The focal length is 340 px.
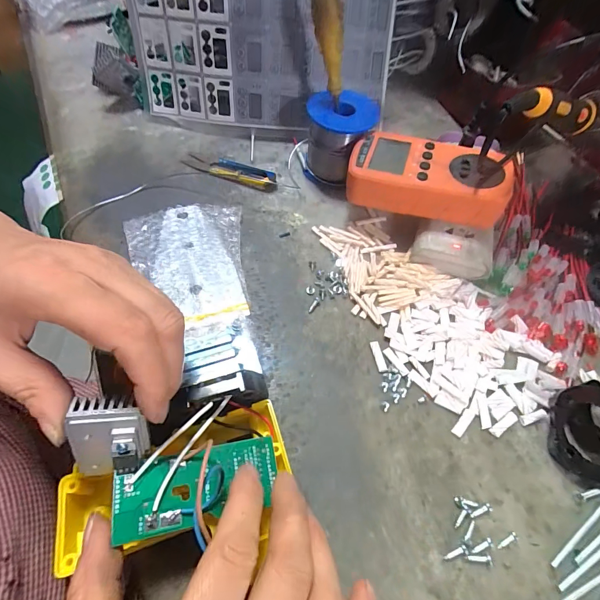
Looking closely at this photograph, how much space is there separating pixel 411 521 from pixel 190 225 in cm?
26.2

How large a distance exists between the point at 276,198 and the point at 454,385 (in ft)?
0.748

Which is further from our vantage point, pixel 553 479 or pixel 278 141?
pixel 278 141

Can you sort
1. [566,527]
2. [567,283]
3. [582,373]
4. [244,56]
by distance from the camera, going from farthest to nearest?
[244,56], [567,283], [582,373], [566,527]

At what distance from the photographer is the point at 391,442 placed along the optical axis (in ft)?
0.730

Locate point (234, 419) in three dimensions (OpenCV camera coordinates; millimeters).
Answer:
(-39, 71, 202)

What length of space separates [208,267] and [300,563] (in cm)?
19.0

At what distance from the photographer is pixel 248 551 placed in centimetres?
12.9

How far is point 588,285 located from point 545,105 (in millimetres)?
157

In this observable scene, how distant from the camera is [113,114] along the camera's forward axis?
0.373 metres

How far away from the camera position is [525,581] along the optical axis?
18.9 centimetres

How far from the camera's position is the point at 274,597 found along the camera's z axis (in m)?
0.121

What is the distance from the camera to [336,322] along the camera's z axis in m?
0.266

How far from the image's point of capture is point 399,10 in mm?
395

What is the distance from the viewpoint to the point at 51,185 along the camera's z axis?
0.328m

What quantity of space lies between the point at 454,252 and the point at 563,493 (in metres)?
0.177

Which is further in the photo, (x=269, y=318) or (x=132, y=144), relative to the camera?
(x=132, y=144)

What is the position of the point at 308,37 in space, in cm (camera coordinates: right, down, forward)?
(0.9, -24.9, 32.1)

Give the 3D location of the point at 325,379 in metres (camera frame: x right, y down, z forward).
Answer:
(0.018, 0.057, 0.242)

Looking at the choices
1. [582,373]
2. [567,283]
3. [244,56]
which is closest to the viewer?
[582,373]

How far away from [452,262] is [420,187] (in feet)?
0.218

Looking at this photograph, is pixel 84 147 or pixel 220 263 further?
pixel 84 147

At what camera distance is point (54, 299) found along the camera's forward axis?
0.128m
